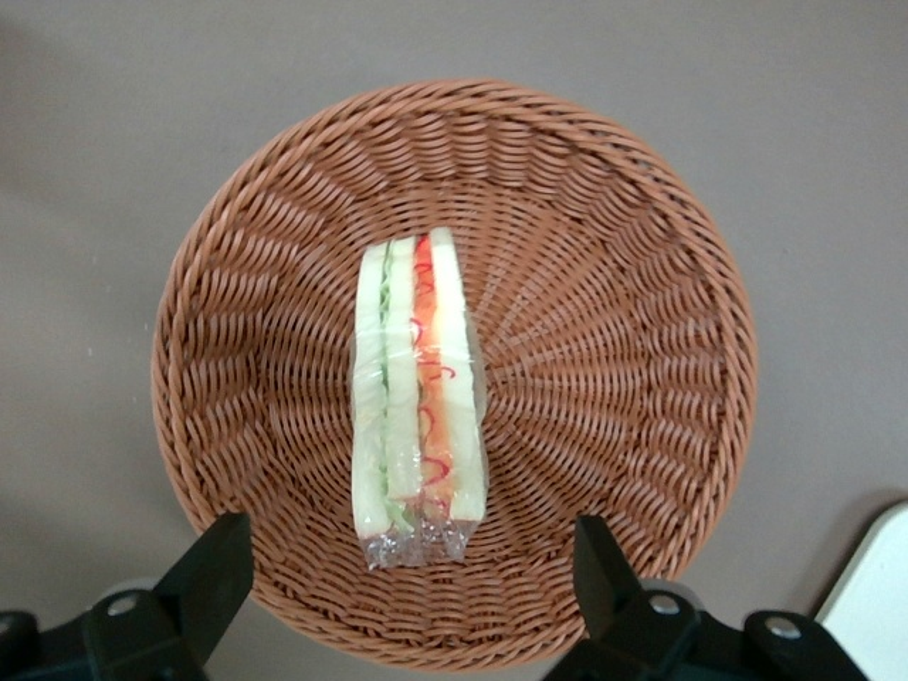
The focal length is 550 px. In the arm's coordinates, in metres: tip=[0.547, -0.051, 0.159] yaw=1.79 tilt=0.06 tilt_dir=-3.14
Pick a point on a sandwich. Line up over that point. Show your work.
Sandwich: at (417, 396)
Spot straight below the gripper: (422, 482)
Error right in the picture ≈ -0.002 m
Error up in the picture ≈ 0.026 m
Picture right, in the arm's axes = (cos(yaw), sin(yaw)) = (cos(1.79), sin(1.79)) = (-0.217, 0.976)
Picture up, in the arm's axes = (-sin(yaw), cos(yaw)) = (-0.976, -0.217)
Move = error right × picture right + error up × picture up = -0.002 × (-0.217, 0.976) + 0.026 × (-0.976, -0.217) = (-0.025, -0.008) m
Target = tip + move = (0.547, -0.051) + (-0.025, -0.008) = (0.522, -0.059) m
Distance to move = √((-0.025)² + (-0.008)²) = 0.026 m
Lined up before moving (within 0.02 m)? 0.026 ≥ 0.02, so no
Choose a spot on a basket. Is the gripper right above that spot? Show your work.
Basket: at (612, 355)
Spot straight below the gripper: (422, 482)
Error right in the picture ≈ 0.100 m
Error up in the picture ≈ 0.032 m
Picture right, in the arm's axes = (cos(yaw), sin(yaw)) = (cos(1.79), sin(1.79)) = (-0.217, 0.976)
Picture up, in the arm's axes = (-sin(yaw), cos(yaw)) = (-0.976, -0.217)
Move = error right × picture right + error up × picture up = 0.100 × (-0.217, 0.976) + 0.032 × (-0.976, -0.217) = (-0.053, 0.091) m
Target = tip + move = (0.547, -0.051) + (-0.053, 0.091) = (0.494, 0.040) m
Distance to move = √((-0.053)² + 0.091²) = 0.105 m
Lined up (within 0.02 m)? 0.105 ≥ 0.02, so no
